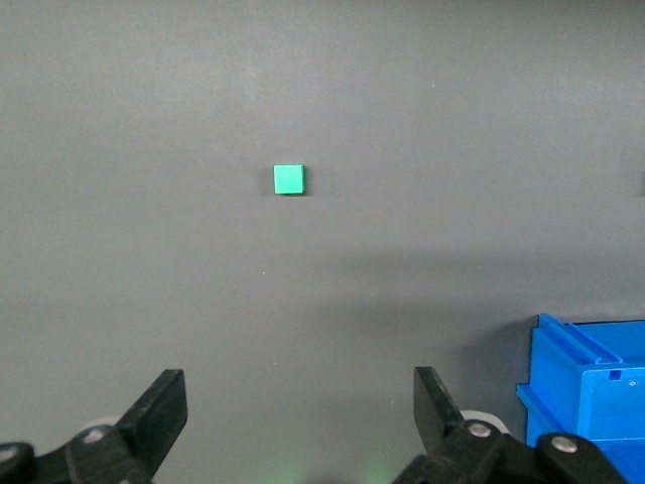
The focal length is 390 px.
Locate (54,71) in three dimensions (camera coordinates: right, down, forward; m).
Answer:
(-0.350, -0.226, 0.500)

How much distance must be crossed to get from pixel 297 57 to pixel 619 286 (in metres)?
0.551

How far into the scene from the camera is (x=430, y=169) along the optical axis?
52.4 centimetres

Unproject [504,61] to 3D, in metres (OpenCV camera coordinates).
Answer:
(0.227, -0.235, 0.492)

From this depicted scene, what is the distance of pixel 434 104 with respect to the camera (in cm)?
50.5

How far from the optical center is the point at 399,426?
0.615m

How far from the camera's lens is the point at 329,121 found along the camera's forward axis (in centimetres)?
51.1

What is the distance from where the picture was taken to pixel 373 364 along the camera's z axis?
590mm

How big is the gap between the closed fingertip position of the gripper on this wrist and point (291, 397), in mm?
476

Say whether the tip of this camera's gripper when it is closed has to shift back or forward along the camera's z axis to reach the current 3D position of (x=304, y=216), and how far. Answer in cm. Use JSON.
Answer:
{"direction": "forward", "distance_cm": 37.6}

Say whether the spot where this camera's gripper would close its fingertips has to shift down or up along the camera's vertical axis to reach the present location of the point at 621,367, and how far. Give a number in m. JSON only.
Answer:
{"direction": "down", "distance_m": 0.071}

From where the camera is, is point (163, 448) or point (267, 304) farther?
point (267, 304)

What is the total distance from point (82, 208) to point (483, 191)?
55.5cm

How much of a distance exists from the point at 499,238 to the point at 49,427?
29.65 inches

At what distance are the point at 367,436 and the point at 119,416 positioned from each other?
15.59 inches

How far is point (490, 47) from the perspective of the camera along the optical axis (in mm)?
489

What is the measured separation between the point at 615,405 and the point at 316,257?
50.8 cm

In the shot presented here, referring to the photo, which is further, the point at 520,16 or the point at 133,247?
the point at 133,247

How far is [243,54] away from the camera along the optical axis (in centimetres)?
49.3

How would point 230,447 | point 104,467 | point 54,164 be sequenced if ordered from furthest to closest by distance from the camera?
point 230,447 → point 54,164 → point 104,467

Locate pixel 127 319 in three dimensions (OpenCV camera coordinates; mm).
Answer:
(-295, 108, 578)

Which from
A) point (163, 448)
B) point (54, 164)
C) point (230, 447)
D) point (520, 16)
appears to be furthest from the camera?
point (230, 447)

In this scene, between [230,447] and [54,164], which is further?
[230,447]

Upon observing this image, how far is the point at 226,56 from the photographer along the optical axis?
0.494 metres

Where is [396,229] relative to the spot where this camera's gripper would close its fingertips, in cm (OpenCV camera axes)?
(10.9, -8.6, 37.9)

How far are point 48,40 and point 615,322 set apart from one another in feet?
2.841

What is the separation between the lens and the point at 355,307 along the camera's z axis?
570mm
